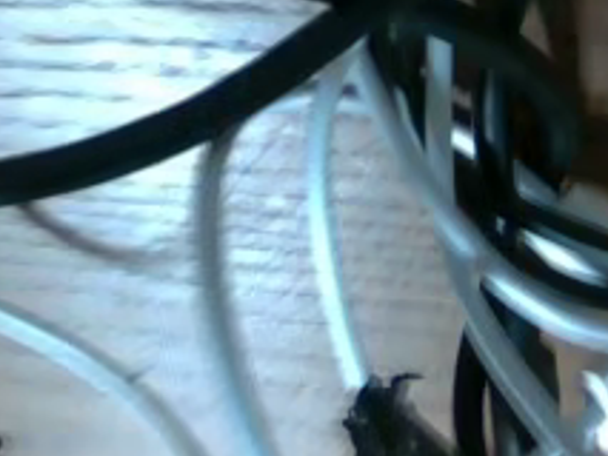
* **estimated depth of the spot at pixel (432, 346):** 0.168 meters
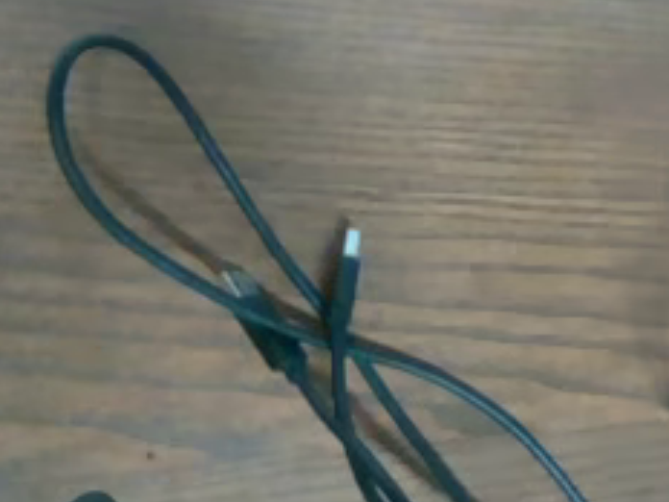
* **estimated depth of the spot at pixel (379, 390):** 0.333 meters
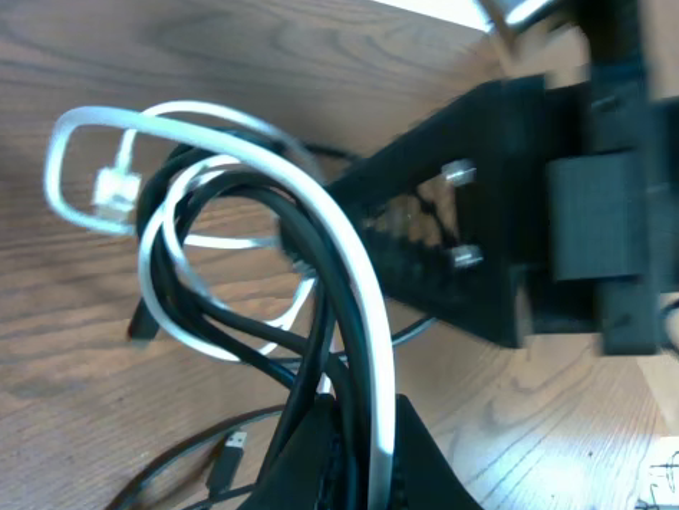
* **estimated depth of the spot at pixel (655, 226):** 0.092 meters
